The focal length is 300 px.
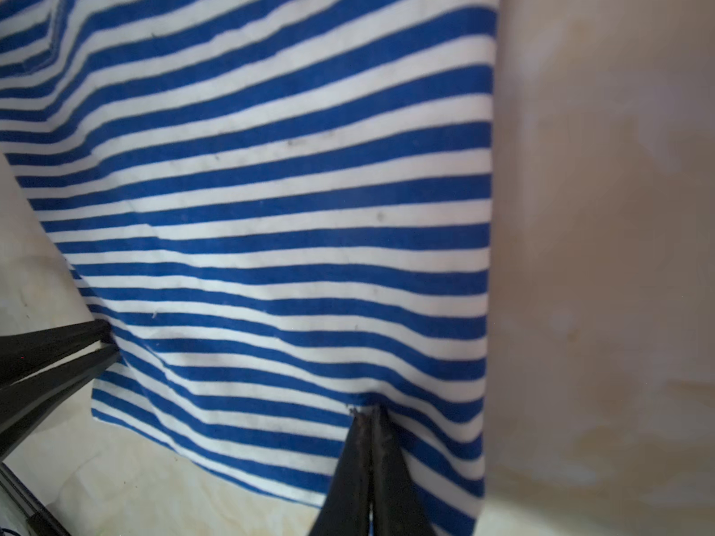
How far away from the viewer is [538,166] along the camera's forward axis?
2.50 inches

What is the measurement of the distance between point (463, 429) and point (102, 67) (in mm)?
162

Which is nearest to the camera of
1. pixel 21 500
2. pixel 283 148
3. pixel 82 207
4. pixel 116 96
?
pixel 283 148

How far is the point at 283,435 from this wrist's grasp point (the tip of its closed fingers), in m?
0.042

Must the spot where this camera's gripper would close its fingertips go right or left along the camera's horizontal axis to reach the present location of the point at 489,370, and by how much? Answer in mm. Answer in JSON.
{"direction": "right", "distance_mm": 32}

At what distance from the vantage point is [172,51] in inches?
3.62

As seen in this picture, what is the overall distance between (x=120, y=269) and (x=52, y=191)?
59 mm

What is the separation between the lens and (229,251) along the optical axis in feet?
0.339

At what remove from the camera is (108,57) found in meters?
0.105

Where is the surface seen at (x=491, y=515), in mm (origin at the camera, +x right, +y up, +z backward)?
(39, -67, -88)

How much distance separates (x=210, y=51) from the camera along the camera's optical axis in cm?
8.5

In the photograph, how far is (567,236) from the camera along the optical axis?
64 millimetres

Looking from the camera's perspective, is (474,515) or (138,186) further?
(138,186)

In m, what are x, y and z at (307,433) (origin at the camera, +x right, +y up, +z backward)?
(-0.018, -0.057, -0.115)

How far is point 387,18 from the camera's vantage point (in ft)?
0.203

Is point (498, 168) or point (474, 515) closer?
point (498, 168)

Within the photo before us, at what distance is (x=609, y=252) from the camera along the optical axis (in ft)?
0.200

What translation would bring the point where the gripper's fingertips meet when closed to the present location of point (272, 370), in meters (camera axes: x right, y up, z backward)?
(-0.034, 0.012, -0.018)

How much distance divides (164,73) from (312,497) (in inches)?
5.86

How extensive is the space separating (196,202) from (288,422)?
82mm

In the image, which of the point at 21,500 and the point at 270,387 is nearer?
the point at 270,387

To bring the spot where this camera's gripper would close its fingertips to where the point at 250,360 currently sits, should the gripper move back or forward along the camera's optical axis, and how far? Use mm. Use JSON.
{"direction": "forward", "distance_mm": 22}

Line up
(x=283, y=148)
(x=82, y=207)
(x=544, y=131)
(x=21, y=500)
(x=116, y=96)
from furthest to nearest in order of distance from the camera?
(x=21, y=500) → (x=82, y=207) → (x=116, y=96) → (x=283, y=148) → (x=544, y=131)

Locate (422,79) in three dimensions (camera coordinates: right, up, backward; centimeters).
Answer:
(1.4, 3.8, -6.3)

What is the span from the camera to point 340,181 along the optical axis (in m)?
0.078

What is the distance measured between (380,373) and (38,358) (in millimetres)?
164

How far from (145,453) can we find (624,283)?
0.822 feet
